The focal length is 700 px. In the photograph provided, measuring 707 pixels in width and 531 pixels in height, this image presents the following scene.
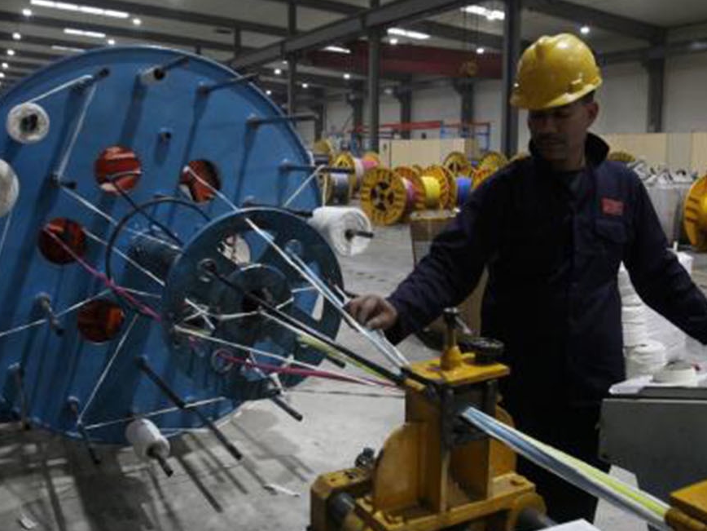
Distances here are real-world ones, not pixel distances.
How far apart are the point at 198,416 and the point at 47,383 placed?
1.67ft

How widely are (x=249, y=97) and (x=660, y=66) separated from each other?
16316mm

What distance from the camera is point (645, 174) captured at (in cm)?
974

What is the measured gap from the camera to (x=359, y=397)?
342 centimetres

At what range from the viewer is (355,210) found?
6.28ft

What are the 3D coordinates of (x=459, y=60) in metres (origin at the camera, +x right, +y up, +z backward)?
(2.67, 5.18, -17.68)

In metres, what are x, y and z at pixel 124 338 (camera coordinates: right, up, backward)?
(-0.78, -0.25, -2.35)

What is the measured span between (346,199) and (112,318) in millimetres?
9678

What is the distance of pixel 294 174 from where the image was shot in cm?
262

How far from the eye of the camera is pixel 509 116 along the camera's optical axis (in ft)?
34.3

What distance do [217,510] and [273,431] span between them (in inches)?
41.7

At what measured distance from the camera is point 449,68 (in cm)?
1770

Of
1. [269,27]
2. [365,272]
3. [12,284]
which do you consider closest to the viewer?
[12,284]

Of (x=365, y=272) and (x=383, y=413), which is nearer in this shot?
(x=383, y=413)

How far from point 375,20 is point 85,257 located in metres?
10.3

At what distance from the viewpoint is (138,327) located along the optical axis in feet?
7.82

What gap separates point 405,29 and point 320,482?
16.2 meters

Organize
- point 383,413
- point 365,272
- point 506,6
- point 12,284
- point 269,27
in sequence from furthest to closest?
1. point 269,27
2. point 506,6
3. point 365,272
4. point 383,413
5. point 12,284

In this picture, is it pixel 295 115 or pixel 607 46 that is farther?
pixel 607 46

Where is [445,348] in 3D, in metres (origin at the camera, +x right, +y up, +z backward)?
(0.14, -0.13, -1.07)

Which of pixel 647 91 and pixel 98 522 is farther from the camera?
pixel 647 91

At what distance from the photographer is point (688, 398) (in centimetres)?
129

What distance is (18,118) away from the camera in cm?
200
